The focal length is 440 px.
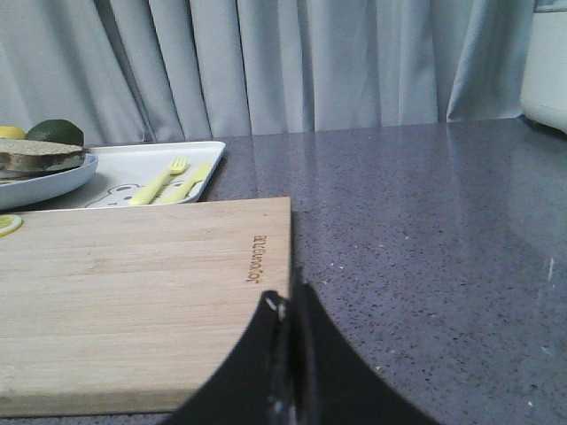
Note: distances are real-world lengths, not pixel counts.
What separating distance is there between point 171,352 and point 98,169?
0.458m

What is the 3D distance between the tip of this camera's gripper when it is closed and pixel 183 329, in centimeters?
14.8

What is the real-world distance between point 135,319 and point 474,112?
2.262 ft

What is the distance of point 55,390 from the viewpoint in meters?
0.213

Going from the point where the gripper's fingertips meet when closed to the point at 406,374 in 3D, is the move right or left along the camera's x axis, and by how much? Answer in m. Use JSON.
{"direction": "right", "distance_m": 0.061}

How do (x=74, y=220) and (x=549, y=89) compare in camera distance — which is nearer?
(x=74, y=220)

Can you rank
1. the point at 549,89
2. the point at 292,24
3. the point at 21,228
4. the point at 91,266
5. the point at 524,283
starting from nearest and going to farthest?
1. the point at 524,283
2. the point at 91,266
3. the point at 21,228
4. the point at 549,89
5. the point at 292,24

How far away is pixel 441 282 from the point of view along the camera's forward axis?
0.986ft

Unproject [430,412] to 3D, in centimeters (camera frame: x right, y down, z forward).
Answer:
(6.9, 9.7, 20.3)

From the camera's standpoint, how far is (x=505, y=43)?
2.338 feet

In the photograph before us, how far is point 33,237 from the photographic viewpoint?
38.2 cm

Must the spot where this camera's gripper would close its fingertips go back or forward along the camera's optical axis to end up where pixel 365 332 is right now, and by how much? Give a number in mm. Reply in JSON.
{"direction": "forward", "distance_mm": 141}

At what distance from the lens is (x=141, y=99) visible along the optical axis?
2.498 feet

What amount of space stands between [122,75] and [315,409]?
29.77 inches

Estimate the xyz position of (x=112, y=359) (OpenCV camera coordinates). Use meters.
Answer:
(-0.088, 0.082, 0.230)

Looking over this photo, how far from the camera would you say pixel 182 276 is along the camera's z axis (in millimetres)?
301

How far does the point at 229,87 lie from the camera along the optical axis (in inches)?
29.16

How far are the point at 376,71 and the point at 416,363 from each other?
586mm

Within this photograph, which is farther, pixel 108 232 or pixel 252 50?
pixel 252 50

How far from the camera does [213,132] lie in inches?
30.52

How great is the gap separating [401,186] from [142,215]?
0.275 meters

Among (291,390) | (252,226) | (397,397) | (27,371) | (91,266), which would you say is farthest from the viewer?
(252,226)

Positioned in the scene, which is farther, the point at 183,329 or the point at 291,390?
the point at 183,329

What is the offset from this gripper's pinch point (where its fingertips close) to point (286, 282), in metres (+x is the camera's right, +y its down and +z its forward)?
(0.001, 0.021, 0.168)

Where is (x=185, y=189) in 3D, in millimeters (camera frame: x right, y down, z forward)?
(-110, -14, 503)

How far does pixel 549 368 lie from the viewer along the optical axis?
0.729 feet

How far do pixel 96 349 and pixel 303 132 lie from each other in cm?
58.9
